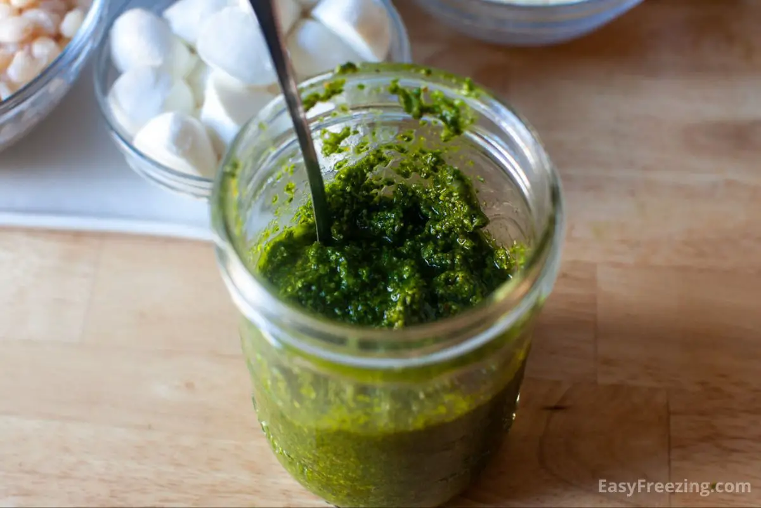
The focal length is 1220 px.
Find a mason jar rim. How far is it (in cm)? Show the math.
Pixel: (414, 334)
Endpoints: (219, 264), (560, 240)
Span in pixels = √((560 - 219)² + (264 - 240)²) = 342 px
Physical span ≈ 8.3 cm
Depth = focal length × physical span / span in pixels = 1220 × 8.3 / 342 = 29.6 cm
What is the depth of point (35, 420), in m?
0.375
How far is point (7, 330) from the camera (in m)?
0.391
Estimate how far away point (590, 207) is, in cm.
41.5
